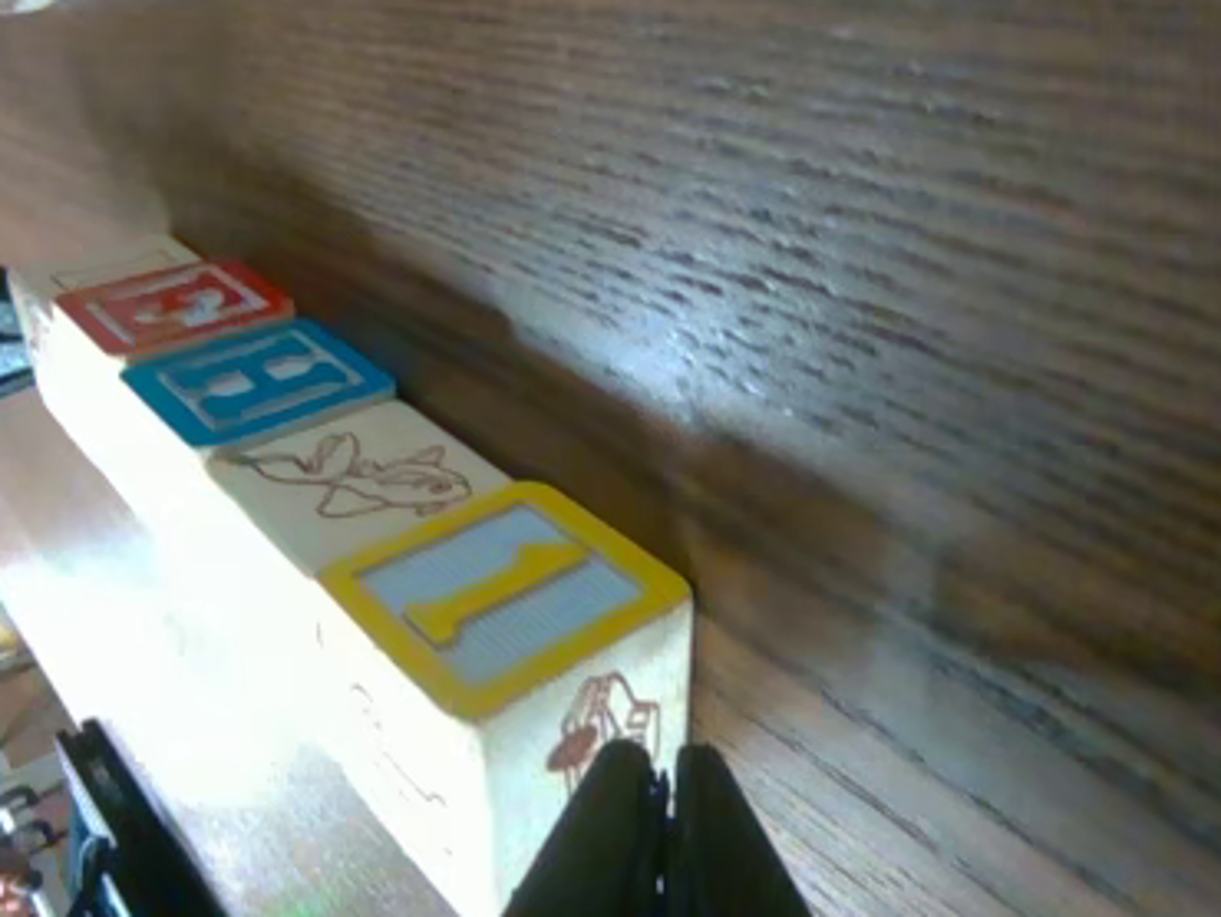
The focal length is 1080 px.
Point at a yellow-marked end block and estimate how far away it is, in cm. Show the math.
Pixel: (513, 585)
Edge pixels: (387, 653), (612, 528)
Size in the image = √((612 - 387)² + (653 - 528)²) = 257 px
True size ≈ 2.9 cm
Distance = focal length × true size / size in the image = 1080 × 2.9 / 257 = 12.2 cm
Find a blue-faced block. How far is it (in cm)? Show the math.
Pixel: (272, 377)
Edge pixels: (155, 414), (357, 354)
Size in the image = √((357 - 155)² + (414 - 354)²) = 211 px
True size ≈ 2.9 cm
Distance = focal length × true size / size in the image = 1080 × 2.9 / 211 = 14.8 cm
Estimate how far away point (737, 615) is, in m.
0.110
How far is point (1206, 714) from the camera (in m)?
0.073
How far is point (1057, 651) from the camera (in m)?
0.081
